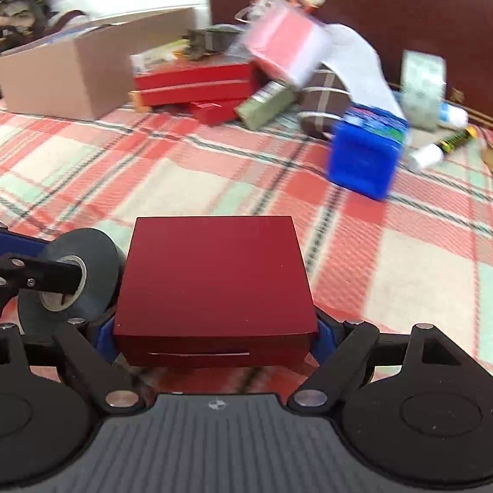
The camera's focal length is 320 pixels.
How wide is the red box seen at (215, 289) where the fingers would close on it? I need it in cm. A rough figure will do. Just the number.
7
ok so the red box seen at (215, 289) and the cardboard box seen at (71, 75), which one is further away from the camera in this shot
cardboard box
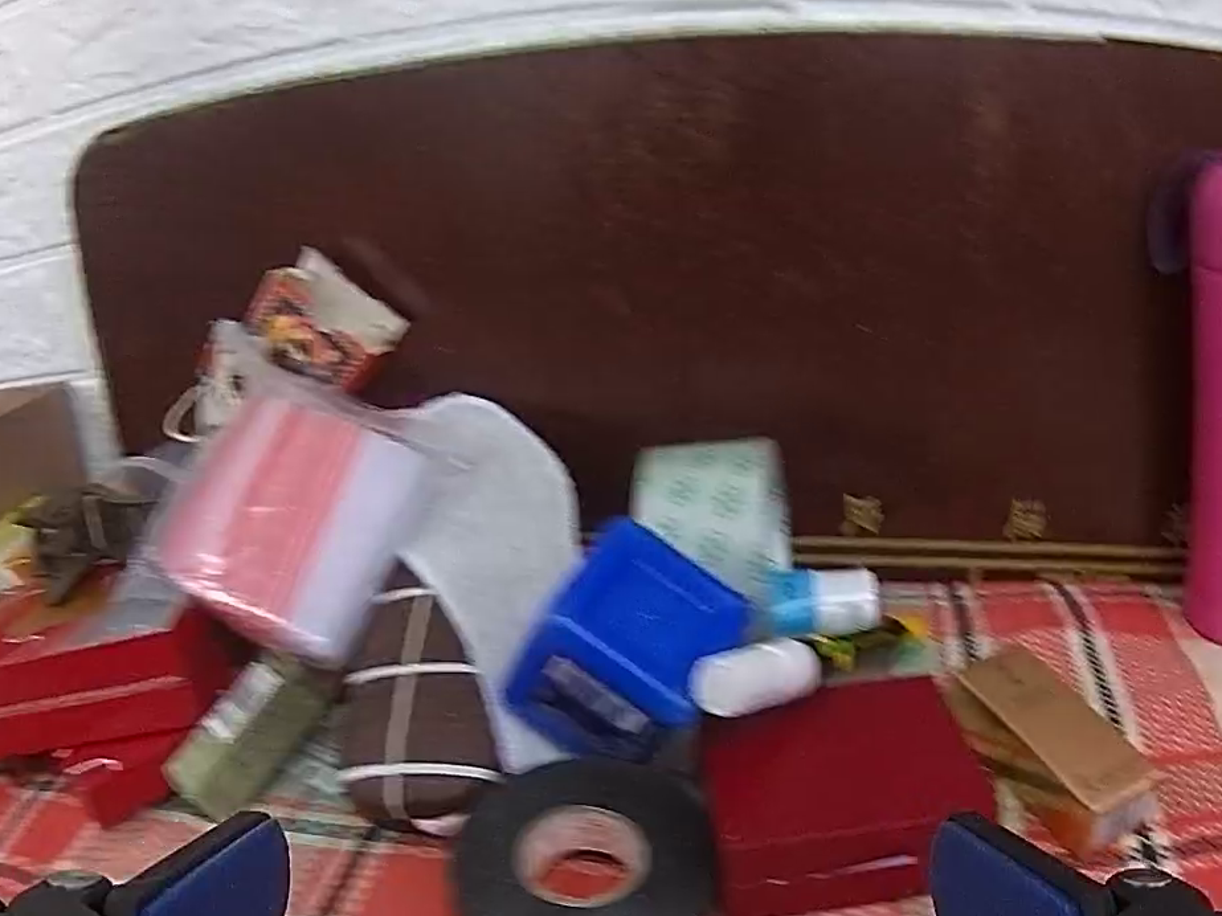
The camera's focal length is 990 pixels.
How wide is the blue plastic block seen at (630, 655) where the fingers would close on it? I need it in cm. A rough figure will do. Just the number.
5
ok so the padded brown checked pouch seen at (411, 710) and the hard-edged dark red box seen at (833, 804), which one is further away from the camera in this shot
padded brown checked pouch
